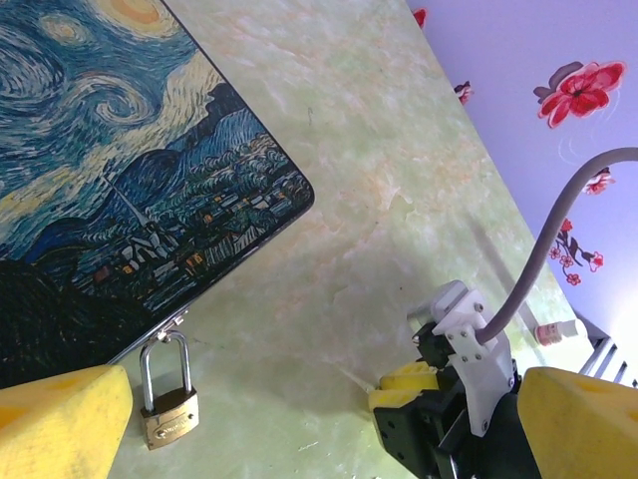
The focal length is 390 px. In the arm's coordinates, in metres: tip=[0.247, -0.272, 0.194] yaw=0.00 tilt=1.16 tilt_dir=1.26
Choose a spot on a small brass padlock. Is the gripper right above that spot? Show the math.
Small brass padlock: at (167, 411)
Going straight down, the gripper lands at: (156, 420)
Gap right in the picture ≈ 0.005 m
Gap up in the picture ≈ 0.004 m
Picture right, in the arm's axes = (cos(yaw), sin(yaw)) = (cos(0.00), sin(0.00)) = (1.000, 0.000)
Picture up, in the arm's axes = (-sin(yaw), cos(yaw)) = (0.000, 1.000)
Move = gap right × picture right + gap up × picture up = 0.005 × (1.000, 0.000) + 0.004 × (0.000, 1.000) = (0.005, 0.004) m
Target = tip + move = (0.247, -0.272) + (0.005, 0.004) = (0.252, -0.268) m
Length of the move = √(0.005² + 0.004²) = 0.006 m
Lined up (within 0.02 m)? 0.006 < 0.02, so yes
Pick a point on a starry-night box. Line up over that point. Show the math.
Starry-night box: at (111, 180)
Going straight down, the gripper lands at: (156, 420)
Gap right in the picture ≈ -0.058 m
Gap up in the picture ≈ 0.091 m
Picture right, in the arm's axes = (cos(yaw), sin(yaw)) = (cos(0.00), sin(0.00)) = (1.000, 0.000)
Picture up, in the arm's axes = (-sin(yaw), cos(yaw)) = (0.000, 1.000)
Move = gap right × picture right + gap up × picture up = -0.058 × (1.000, 0.000) + 0.091 × (0.000, 1.000) = (-0.058, 0.091) m
Target = tip + move = (0.247, -0.272) + (-0.058, 0.091) = (0.189, -0.181) m
Length of the move = √((-0.058)² + 0.091²) = 0.108 m
Already lined up (within 0.02 m)? 0.108 ≥ 0.02, so no
